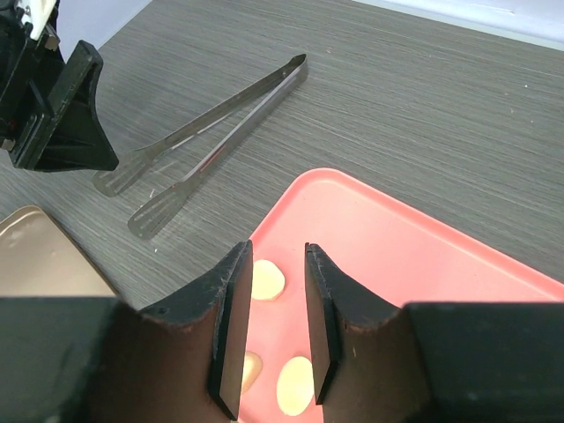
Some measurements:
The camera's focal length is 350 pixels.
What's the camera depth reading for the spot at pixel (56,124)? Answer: 23.3 centimetres.
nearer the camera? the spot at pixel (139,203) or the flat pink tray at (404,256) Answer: The flat pink tray at (404,256).
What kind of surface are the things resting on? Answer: They are resting on a grey surface with a streaky, wood-like grain.
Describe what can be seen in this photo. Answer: A pink tray holding a few pale yellow, rounded pieces sits partly behind the dark gripper fingers at the bottom of the photo. A pair of metal tongs lies to the upper left of it, and part of a beige tray or pan shows at the left edge. Another black gripper reaches in from the upper left.
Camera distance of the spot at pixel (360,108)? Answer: 37.9 centimetres.
